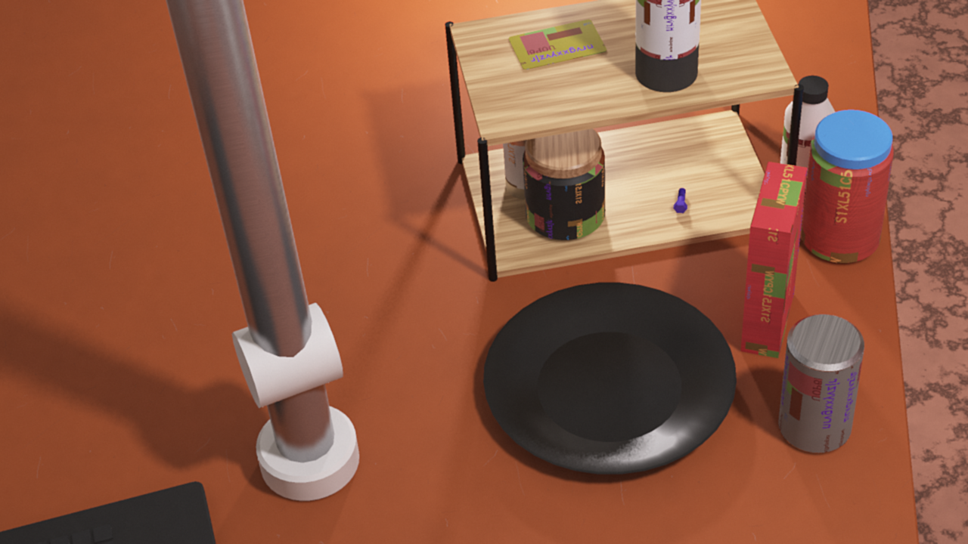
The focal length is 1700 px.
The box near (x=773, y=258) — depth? 153 cm
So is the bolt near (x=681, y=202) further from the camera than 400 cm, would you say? no
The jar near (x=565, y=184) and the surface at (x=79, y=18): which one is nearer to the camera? the jar near (x=565, y=184)
